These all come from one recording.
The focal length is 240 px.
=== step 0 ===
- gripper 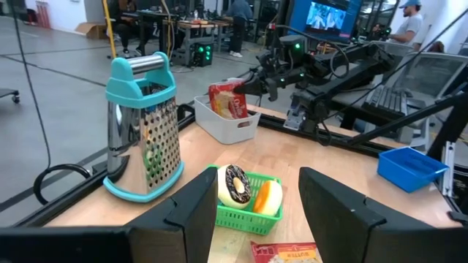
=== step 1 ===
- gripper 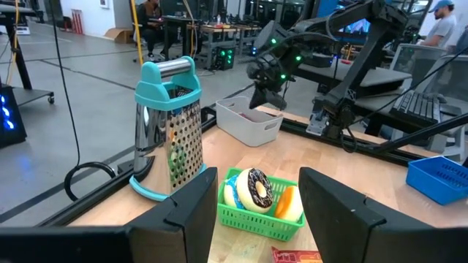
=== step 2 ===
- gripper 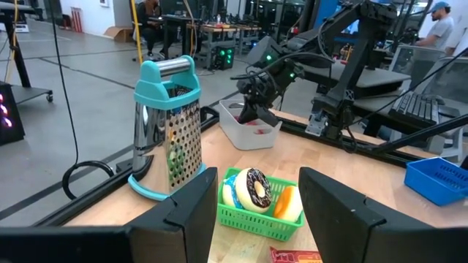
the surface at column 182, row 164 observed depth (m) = 0.44
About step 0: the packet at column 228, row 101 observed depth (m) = 0.67
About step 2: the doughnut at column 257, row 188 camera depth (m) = 0.42
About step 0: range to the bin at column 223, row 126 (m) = 0.65
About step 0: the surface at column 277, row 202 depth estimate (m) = 0.39
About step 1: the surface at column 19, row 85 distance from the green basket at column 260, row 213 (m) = 3.57
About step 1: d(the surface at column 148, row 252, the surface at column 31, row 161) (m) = 2.29
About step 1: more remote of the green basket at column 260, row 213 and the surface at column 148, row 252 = green basket at column 260, row 213
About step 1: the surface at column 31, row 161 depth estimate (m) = 1.75
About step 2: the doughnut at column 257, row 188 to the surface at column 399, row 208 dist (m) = 0.35
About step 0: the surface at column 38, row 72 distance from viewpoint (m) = 3.35
